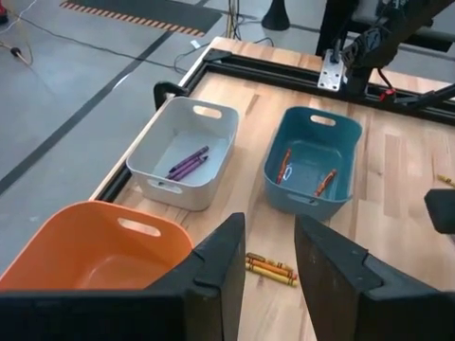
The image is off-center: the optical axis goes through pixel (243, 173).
- Hey, could you tell me where the yellow crayon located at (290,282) sits relative to the gripper camera? Give me x, y, z in centimetres, with the axes defined as x right, y down, z forward.
= (6.8, 15.8, 44.1)
